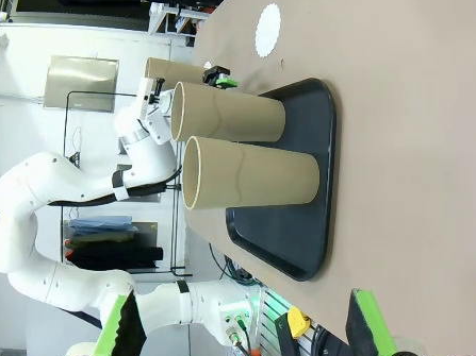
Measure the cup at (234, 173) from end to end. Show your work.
Real span: about 16.9 cm
Edges: (183, 173), (318, 173)
Span in pixels = 318 - 183 = 135 px
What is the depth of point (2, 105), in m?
3.695
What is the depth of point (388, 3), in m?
0.354
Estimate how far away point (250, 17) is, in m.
0.701
